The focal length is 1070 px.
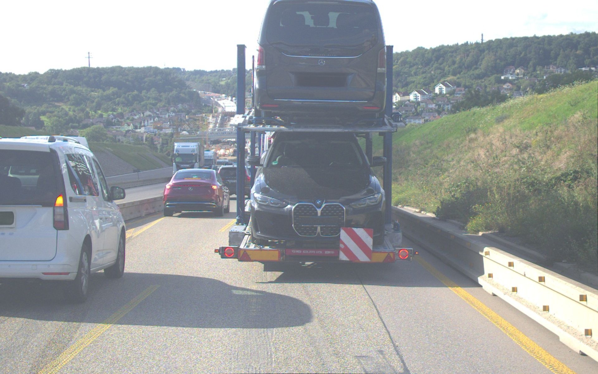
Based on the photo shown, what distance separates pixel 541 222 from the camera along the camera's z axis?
1926 cm

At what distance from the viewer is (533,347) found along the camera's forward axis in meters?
8.99

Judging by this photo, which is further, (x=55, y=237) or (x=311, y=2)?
(x=311, y=2)

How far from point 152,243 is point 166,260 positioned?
138 inches

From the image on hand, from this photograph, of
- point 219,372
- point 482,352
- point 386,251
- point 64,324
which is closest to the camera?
point 219,372

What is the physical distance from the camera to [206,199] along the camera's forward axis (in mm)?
31246

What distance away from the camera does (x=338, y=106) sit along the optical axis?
14.3 meters

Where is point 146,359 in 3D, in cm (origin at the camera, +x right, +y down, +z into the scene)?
(-119, 138, 843)

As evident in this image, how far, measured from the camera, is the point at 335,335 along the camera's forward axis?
9.73m

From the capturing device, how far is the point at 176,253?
18517mm

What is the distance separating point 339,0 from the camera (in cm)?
1426

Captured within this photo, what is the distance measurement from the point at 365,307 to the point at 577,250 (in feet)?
17.4

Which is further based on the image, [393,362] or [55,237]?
[55,237]

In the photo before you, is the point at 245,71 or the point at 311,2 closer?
the point at 311,2

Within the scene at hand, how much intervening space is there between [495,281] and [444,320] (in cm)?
258

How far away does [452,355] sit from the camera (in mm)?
8655

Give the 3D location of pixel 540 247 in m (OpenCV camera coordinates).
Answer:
(4.27, 1.12, 18.71)

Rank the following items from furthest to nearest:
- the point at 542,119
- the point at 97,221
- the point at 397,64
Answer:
the point at 542,119 → the point at 397,64 → the point at 97,221

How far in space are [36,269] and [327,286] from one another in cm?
420

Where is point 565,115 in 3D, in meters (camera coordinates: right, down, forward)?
(12.86, -3.23, 51.15)

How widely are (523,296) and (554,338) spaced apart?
6.52ft

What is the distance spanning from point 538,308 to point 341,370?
10.5 ft

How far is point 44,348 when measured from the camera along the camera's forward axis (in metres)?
8.89
